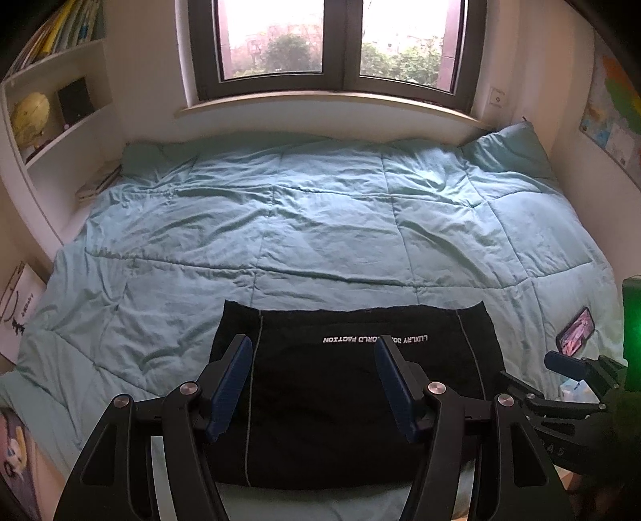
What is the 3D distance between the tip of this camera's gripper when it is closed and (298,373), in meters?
0.257

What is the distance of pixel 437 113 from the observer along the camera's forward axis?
2.264ft

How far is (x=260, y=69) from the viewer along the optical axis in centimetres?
68.6

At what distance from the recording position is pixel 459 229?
0.597 meters

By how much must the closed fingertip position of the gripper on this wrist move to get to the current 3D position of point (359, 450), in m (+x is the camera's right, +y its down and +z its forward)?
(0.063, 0.223, 0.151)

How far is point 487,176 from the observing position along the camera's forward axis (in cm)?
67.5

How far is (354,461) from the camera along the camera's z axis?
10.61 inches

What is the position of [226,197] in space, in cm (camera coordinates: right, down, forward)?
(-25.9, -21.1, 65.6)

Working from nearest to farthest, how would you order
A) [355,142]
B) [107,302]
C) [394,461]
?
[394,461] → [107,302] → [355,142]

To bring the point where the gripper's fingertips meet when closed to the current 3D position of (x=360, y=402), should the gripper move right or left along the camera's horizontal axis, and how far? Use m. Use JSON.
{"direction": "right", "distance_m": 0.068}

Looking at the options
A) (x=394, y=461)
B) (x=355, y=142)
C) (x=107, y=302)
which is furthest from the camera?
(x=355, y=142)

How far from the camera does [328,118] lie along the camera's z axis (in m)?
0.758

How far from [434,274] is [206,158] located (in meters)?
0.835

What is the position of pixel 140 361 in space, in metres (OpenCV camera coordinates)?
(-0.347, 0.180, 0.374)

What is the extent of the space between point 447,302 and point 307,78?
856 mm

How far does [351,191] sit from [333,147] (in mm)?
232

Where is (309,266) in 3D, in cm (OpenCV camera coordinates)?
(-1.4, -1.0, 53.0)

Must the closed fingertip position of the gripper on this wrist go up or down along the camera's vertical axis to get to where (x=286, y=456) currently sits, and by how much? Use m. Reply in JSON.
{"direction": "down", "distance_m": 0.229}

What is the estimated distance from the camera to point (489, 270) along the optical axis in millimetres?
510

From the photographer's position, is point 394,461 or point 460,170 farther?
point 460,170

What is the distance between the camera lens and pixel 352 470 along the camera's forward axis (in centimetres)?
26.0

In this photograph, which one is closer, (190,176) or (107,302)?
(107,302)

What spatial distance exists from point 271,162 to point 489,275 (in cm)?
72.8

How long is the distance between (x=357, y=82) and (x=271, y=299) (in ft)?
2.670

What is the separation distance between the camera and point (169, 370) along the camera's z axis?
0.367 metres

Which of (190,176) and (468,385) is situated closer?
(468,385)

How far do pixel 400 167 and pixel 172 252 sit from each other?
0.732 meters
